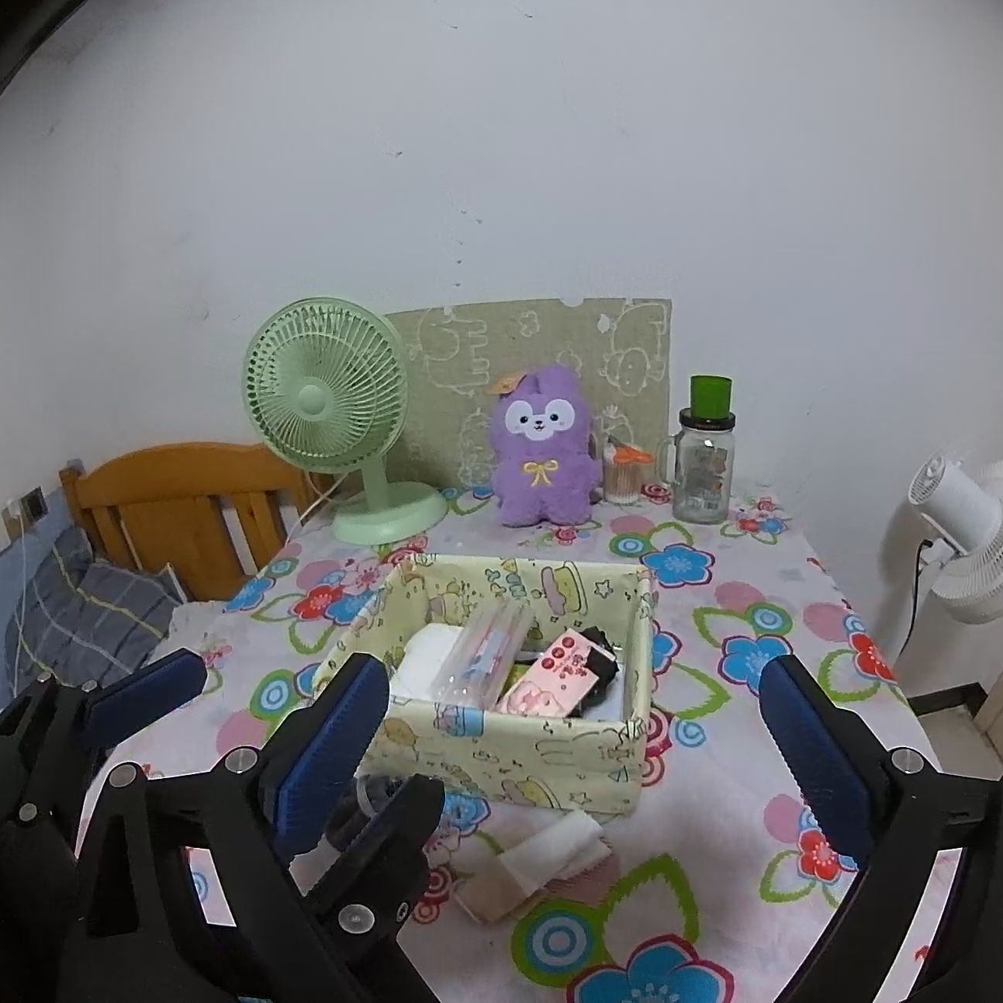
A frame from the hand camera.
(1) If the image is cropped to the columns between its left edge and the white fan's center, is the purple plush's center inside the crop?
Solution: yes
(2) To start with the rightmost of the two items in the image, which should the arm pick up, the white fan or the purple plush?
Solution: the white fan
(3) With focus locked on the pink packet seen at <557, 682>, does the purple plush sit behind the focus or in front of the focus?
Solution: behind the focus
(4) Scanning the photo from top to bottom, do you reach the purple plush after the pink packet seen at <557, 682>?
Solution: no
